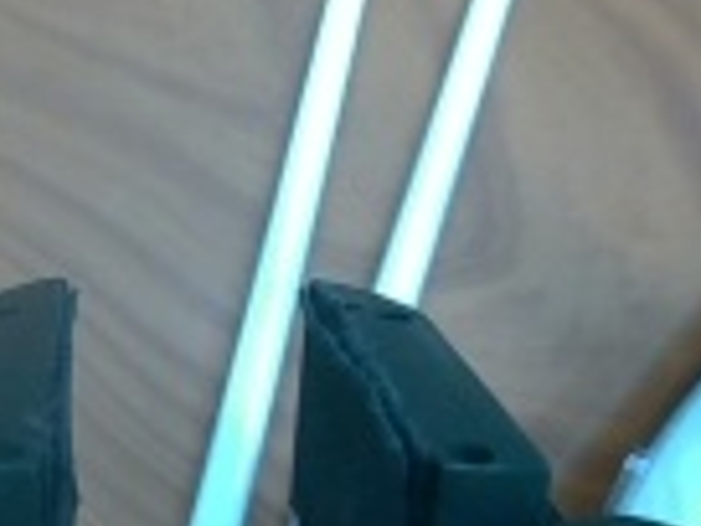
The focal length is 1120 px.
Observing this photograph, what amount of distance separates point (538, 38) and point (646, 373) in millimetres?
58

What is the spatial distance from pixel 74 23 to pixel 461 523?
0.431 ft

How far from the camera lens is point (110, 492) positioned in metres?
0.155

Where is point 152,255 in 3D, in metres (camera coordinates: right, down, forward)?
(-0.030, -0.001, 0.170)

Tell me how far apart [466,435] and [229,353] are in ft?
0.296

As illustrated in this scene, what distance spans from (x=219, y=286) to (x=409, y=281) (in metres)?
0.029

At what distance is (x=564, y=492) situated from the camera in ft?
0.552

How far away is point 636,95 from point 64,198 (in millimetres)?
94

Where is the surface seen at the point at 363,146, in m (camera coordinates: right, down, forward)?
(0.001, -0.018, 0.184)

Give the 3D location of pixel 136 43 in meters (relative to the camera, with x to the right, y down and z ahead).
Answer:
(-0.035, -0.036, 0.183)

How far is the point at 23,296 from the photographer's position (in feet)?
0.330

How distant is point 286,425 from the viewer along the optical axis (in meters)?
0.164

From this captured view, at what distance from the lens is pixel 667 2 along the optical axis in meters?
0.207

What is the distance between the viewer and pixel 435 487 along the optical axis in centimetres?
7.6

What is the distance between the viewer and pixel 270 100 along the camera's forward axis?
0.184 m

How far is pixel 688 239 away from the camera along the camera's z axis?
190mm

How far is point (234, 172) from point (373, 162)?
22mm

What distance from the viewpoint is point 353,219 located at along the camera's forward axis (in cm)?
17.9
